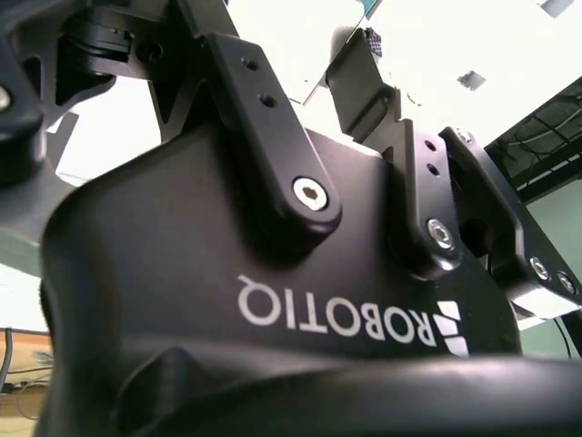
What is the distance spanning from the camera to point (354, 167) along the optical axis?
102 mm

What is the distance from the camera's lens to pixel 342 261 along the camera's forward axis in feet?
0.263

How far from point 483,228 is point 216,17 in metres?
0.110

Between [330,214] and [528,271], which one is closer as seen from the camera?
[330,214]

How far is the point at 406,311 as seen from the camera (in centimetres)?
8.1

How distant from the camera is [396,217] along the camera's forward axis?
0.094 metres

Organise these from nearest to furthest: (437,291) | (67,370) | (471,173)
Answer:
(67,370) → (437,291) → (471,173)

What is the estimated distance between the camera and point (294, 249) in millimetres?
74

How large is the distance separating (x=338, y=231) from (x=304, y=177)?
0.016 meters

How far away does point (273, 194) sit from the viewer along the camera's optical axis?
0.236ft

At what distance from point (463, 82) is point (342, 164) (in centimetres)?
10.0

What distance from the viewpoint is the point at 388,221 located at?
9.5cm

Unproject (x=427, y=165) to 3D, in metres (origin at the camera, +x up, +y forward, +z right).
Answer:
(0.016, 0.108, 0.042)

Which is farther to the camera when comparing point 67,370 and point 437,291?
point 437,291

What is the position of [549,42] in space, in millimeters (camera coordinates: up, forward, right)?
(71, 144, 105)

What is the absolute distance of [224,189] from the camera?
0.076 metres

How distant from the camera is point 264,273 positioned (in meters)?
0.070

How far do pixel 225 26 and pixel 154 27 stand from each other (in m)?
0.023

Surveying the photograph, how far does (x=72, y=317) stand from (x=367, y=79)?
0.448 ft

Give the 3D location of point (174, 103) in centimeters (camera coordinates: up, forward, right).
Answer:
(3.8, 12.0, -3.8)

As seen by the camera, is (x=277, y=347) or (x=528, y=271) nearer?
(x=277, y=347)

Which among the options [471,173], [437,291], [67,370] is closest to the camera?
[67,370]

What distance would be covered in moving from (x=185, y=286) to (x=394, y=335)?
44mm
